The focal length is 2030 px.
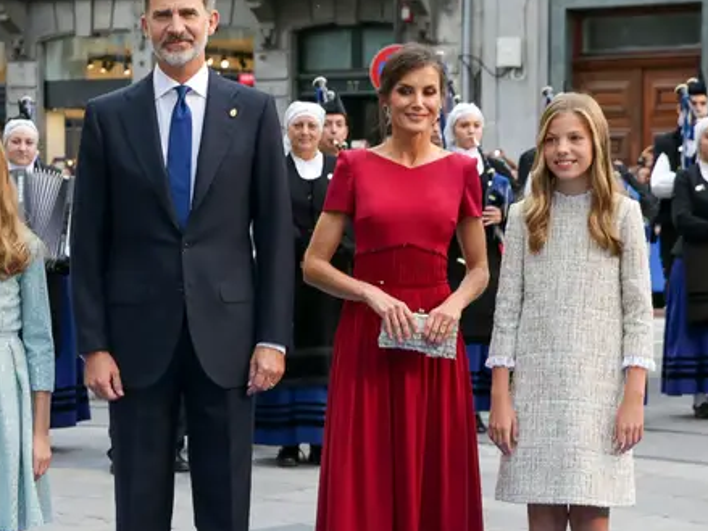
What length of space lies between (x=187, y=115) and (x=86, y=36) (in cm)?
2511

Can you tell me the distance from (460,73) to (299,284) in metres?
16.5

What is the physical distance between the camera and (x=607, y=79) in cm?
2691

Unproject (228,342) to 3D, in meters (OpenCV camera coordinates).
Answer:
(-0.37, 0.23, 6.06)

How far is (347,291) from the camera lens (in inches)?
251

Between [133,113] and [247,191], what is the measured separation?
0.42 metres

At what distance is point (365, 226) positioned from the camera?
649 centimetres

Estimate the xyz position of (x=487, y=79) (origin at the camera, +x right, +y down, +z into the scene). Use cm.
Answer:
(178, -248, 2734)

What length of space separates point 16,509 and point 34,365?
44 cm

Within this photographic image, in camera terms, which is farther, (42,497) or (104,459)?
(104,459)

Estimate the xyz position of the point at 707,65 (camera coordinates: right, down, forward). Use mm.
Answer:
(4436, -2521, 25971)

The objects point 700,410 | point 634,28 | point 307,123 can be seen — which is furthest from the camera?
point 634,28

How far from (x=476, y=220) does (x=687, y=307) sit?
7.53 m

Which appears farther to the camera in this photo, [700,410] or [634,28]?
[634,28]

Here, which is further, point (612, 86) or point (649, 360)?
point (612, 86)

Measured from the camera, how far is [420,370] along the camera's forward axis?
6.44 meters

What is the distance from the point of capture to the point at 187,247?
6.04 metres

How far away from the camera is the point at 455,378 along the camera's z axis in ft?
21.3

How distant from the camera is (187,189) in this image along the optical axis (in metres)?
6.09

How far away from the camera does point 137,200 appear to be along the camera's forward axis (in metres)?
6.09

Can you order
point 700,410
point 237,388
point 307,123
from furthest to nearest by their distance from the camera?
point 700,410 → point 307,123 → point 237,388

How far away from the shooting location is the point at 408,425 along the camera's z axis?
6409 millimetres

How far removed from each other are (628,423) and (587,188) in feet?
2.46
